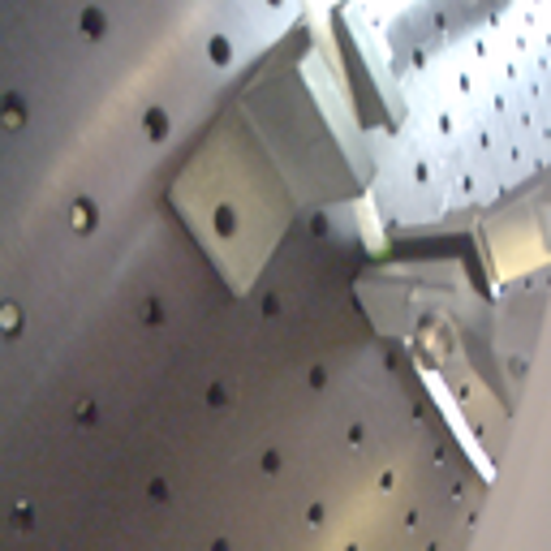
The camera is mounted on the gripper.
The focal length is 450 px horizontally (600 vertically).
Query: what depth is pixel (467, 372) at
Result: 19.2 cm
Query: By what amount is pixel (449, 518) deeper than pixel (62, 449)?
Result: 9.6 cm
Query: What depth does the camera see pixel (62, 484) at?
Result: 9.6 cm
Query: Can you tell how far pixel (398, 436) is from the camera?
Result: 16.5 cm
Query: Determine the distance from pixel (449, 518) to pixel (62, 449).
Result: 17.2 cm
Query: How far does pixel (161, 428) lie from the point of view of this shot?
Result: 11.0 cm
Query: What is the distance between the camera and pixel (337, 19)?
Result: 10.7 cm
